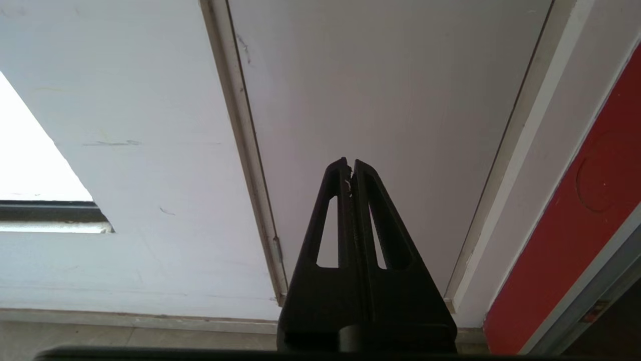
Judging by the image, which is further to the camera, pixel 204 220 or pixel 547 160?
pixel 204 220

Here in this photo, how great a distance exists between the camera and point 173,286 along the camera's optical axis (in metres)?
1.036

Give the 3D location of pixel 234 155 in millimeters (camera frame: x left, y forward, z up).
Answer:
(184, 678, 58)

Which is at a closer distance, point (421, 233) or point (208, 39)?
point (208, 39)

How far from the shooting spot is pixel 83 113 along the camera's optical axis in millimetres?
636

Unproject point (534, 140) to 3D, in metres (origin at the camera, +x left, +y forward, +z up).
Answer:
(-0.394, 0.606, 0.079)

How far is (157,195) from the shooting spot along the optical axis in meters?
0.770

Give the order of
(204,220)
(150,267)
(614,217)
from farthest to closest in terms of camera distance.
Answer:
1. (150,267)
2. (204,220)
3. (614,217)

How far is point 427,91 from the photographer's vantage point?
0.594 metres

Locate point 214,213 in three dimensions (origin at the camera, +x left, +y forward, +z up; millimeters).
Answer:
(268, 799, -74)

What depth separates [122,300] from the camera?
1.128 metres

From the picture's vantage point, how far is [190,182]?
736 millimetres

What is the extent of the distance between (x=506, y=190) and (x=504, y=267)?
26.7 cm

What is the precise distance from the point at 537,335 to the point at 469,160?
16.84 inches

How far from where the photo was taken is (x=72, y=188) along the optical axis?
892 millimetres

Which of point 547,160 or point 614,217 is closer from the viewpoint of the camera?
point 614,217

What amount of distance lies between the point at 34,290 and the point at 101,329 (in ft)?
0.863

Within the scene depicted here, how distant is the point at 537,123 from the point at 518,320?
0.511 m

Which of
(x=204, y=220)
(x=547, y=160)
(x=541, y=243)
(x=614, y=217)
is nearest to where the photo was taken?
(x=614, y=217)

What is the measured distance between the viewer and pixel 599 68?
516 millimetres

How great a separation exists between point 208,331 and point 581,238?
45.72 inches

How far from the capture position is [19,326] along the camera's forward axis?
1.248m

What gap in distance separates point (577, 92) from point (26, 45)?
0.938m
